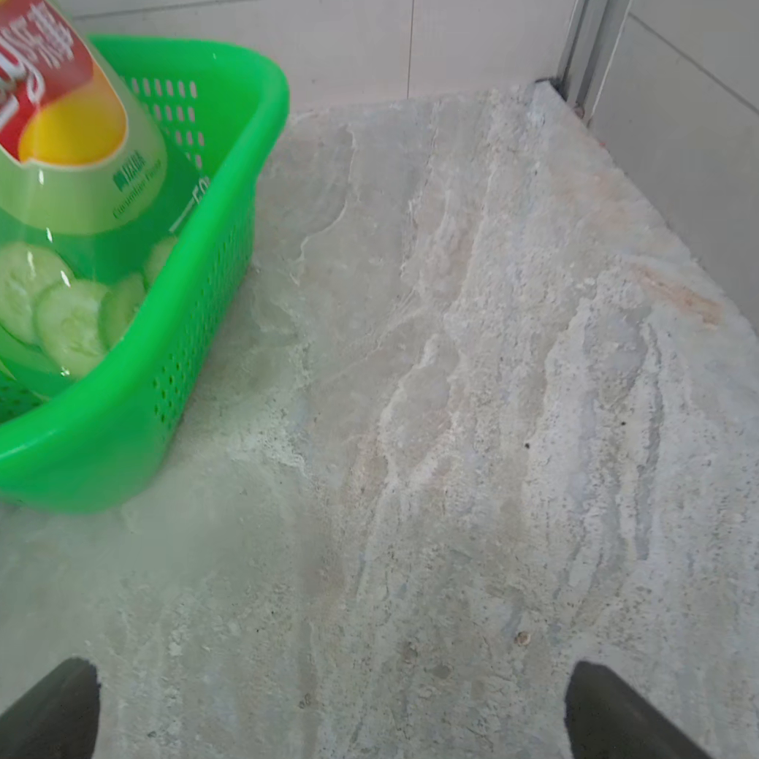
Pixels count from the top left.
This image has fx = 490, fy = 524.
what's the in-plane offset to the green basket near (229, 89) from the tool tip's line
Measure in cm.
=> 6.1 centimeters to the left and 11.0 centimeters up
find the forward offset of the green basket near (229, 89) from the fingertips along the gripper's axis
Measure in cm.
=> 25.6 centimeters
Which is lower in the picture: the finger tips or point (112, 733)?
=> point (112, 733)
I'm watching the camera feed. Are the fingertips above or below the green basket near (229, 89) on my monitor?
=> below
